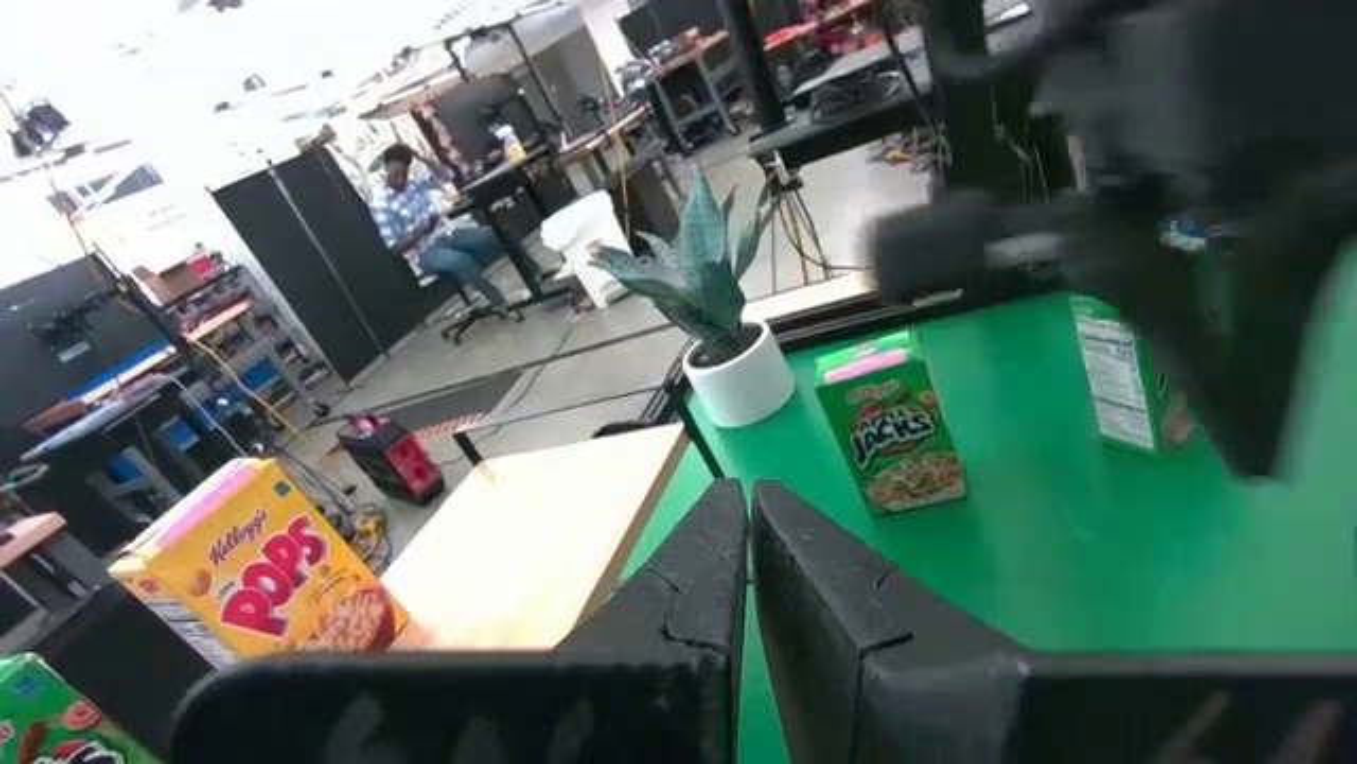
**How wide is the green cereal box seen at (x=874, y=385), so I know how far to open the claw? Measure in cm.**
Around 7.1 centimeters.

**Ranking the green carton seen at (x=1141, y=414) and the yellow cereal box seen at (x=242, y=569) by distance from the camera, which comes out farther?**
The green carton.

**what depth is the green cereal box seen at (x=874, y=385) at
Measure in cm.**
Around 45.6 centimeters.

